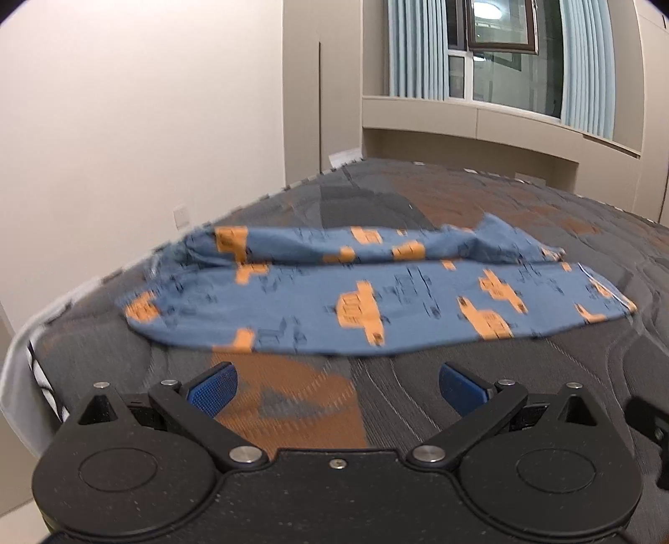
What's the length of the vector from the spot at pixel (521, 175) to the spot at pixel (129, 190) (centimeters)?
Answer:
Roughly 244.6 cm
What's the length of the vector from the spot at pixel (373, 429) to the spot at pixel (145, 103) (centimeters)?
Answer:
Roughly 146.8 cm
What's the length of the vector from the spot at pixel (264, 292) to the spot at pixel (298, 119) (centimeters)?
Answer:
Roughly 193.2 cm
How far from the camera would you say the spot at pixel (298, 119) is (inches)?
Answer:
Roughly 74.0 in
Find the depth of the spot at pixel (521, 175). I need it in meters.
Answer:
Roughly 1.926 m
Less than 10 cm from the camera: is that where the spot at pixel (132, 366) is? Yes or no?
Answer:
No
